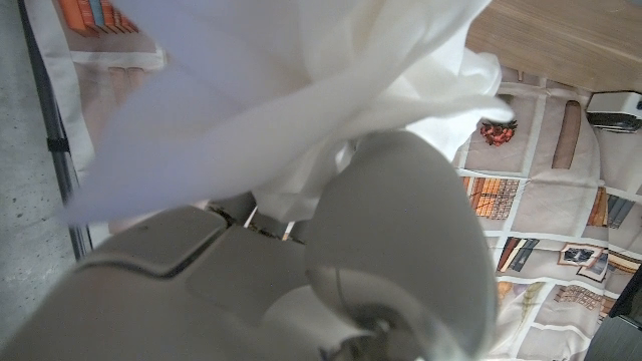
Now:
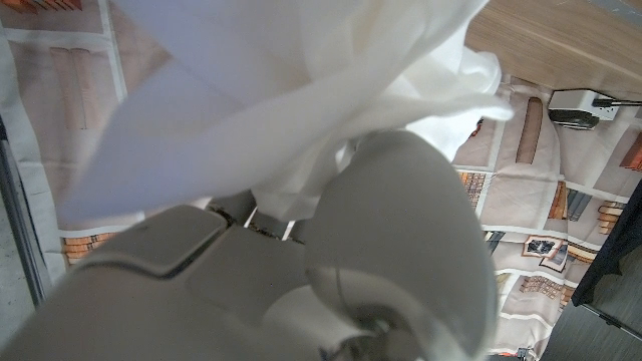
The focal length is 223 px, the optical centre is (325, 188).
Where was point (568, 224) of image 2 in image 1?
[608, 231]
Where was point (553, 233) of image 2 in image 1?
[592, 241]
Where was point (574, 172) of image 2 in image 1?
[615, 178]
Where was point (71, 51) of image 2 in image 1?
[127, 70]
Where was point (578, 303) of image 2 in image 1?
[614, 314]
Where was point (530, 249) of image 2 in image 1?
[566, 257]
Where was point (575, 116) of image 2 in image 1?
[617, 119]
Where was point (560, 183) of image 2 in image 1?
[600, 188]
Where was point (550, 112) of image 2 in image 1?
[588, 116]
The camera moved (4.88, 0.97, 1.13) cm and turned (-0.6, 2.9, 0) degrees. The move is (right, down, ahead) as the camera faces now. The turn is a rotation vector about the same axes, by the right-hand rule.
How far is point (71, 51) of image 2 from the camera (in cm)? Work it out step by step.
Same point in image 1: (127, 70)
Lens distortion: small, but non-square pixels can throw off triangulation
Depth ≈ 39.9 cm
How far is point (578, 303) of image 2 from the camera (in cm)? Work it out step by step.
Same point in image 1: (614, 314)
Lens distortion: small, but non-square pixels can throw off triangulation
Depth ≈ 144.1 cm
